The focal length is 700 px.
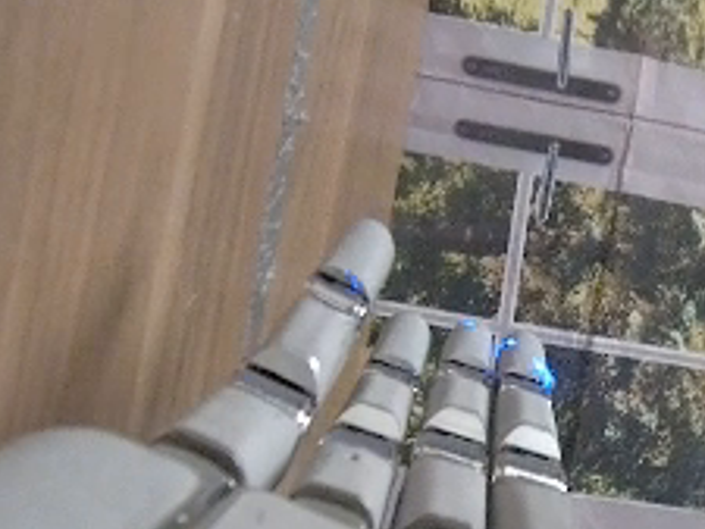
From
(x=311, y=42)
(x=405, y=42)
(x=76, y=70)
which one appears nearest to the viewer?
(x=76, y=70)

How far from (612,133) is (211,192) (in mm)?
375

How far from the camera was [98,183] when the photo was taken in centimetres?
19.3

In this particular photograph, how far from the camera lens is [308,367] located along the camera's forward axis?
0.423ft

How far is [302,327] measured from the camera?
137 millimetres

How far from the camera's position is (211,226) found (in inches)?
10.11

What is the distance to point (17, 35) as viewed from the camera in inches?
6.38

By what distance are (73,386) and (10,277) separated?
0.114 ft

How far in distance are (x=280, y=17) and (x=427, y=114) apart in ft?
0.944

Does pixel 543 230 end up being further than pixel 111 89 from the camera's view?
Yes

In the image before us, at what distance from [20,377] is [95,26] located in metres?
0.073

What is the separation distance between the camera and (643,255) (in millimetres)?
518

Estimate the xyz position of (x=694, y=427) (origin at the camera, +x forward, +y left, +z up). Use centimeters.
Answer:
(50.0, -26.7, -11.6)

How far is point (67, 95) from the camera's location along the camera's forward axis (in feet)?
0.582

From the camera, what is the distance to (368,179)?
18.20 inches

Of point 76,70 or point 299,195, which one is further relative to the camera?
point 299,195

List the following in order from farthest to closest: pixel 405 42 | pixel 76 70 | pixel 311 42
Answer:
pixel 405 42 → pixel 311 42 → pixel 76 70

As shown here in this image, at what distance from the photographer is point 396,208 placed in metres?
0.560

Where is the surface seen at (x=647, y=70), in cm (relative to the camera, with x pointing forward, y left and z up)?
(52.8, -22.7, 14.2)

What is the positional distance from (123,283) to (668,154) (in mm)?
441

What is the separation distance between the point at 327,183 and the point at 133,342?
17.4 cm

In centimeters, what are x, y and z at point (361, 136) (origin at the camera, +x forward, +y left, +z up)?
(42.9, -1.0, 6.7)
